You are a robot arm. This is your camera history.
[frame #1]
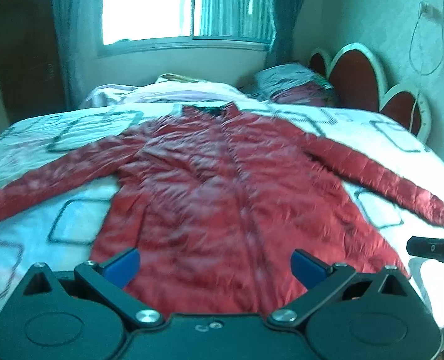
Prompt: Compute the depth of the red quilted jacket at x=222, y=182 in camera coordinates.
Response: ~40.5 cm

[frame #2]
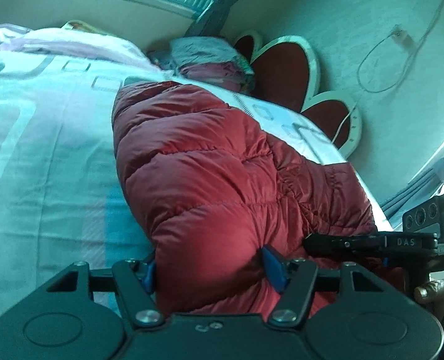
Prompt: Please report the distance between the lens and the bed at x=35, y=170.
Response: ~19.4 cm

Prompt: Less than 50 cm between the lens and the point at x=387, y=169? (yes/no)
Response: no

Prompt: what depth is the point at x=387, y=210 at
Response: ~75.8 cm

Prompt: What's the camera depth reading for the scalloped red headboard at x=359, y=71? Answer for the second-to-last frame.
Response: ~129.1 cm

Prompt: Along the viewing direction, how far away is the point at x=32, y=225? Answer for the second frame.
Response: ~15.9 cm

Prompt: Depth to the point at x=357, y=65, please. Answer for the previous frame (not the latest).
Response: ~129.0 cm

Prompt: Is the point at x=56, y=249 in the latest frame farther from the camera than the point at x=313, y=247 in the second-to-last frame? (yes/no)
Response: no

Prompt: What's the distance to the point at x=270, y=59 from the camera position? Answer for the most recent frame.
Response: ~145.0 cm

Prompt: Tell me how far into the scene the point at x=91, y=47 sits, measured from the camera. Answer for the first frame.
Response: ~155.6 cm

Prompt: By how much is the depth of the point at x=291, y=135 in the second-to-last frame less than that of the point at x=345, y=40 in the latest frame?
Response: 45.9 cm

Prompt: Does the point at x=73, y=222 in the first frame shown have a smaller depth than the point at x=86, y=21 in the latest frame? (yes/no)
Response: yes

